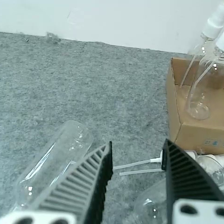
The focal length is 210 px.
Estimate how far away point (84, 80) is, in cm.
36.1
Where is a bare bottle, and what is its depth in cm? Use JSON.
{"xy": [57, 156], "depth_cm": 22.9}
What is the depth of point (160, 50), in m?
0.465
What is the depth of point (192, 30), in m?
0.432
